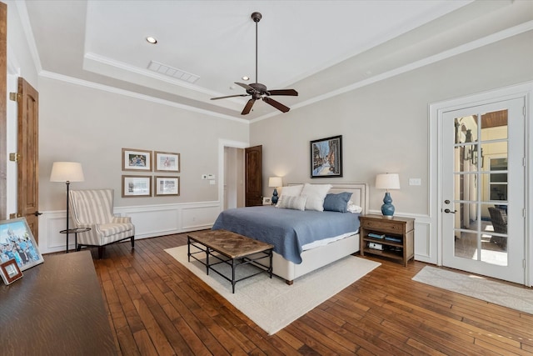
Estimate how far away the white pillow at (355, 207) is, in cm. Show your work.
Endpoints: (347, 204), (361, 212)
True span ≈ 27.8 cm
Apparent span = √((361 - 347)² + (212 - 204)²) = 16 px
Focal length ≈ 230 px
Distance = focal length × true span / apparent span = 230 × 27.8 / 16 = 399.6 cm
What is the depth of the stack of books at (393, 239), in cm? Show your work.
Endpoints: (384, 238), (401, 240)
True span ≈ 27.3 cm
Apparent span = √((401 - 384)² + (240 - 238)²) = 17 px
Distance = focal length × true span / apparent span = 230 × 27.3 / 17 = 369.4 cm
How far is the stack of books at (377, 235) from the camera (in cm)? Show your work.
Endpoints: (367, 235), (384, 237)
True span ≈ 27.7 cm
Apparent span = √((384 - 367)² + (237 - 235)²) = 17 px
Distance = focal length × true span / apparent span = 230 × 27.7 / 17 = 374.8 cm
